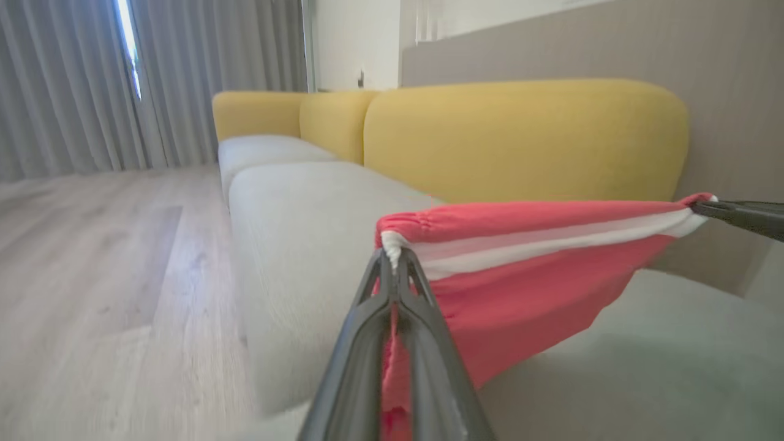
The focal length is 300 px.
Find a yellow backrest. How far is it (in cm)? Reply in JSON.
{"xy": [580, 138], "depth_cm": 57.2}
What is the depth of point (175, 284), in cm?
103.5
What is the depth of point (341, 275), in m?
0.47
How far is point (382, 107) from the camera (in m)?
1.26
